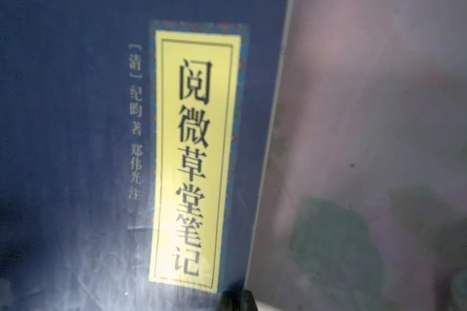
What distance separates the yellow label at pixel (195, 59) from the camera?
7.1 centimetres.
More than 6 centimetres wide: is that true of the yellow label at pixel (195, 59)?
No.
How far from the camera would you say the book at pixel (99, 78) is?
7.9 centimetres.
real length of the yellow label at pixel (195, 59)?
9.0 centimetres.
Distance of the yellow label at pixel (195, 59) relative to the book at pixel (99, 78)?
3.6 centimetres.
